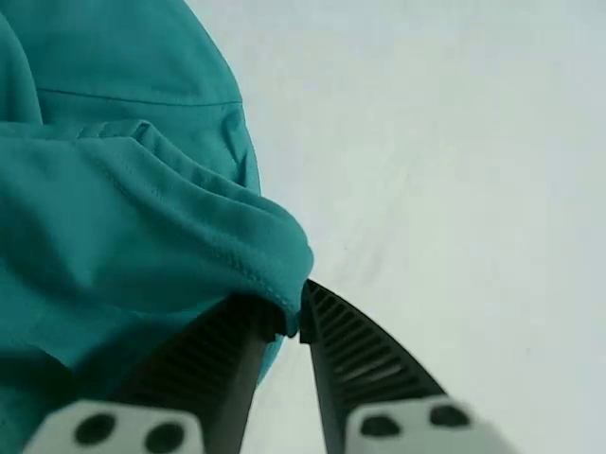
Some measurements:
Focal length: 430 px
Which of the teal shirt seen at column 113, row 218 or the spot at column 339, row 105 is the shorter distance from the camera?
the teal shirt seen at column 113, row 218

Note to self: check how much farther the spot at column 486, row 208 is from the camera than the spot at column 227, row 113. In cm, please.
roughly 7.6 cm

What is the Euclidean distance between the teal shirt seen at column 113, row 218 and the spot at column 230, row 247? In cm, please.
roughly 4.3 cm

What is the direct line distance between the spot at column 339, row 105 and the spot at column 486, row 208? In cm, please.
roughly 10.9 cm

